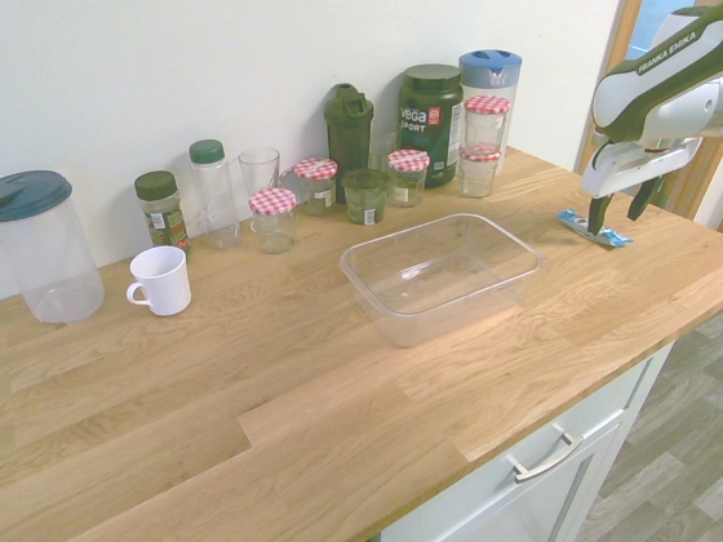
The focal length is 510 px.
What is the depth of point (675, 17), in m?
0.639
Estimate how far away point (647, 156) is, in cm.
76.2
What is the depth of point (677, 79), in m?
0.525
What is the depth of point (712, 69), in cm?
48.7
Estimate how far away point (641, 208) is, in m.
0.861
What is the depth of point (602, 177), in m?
0.749
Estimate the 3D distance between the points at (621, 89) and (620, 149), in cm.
16.0
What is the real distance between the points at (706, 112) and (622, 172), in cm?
17.1
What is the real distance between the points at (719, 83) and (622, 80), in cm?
10.1
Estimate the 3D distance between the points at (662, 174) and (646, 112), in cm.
29.2
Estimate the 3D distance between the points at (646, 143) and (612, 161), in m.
0.052
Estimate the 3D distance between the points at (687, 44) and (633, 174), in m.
0.297
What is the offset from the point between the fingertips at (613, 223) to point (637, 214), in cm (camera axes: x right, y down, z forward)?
3.9, -1.5, -0.1
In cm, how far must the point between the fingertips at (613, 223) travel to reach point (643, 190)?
6.9
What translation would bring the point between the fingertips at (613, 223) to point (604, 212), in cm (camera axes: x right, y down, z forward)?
-4.7, -1.4, -5.3
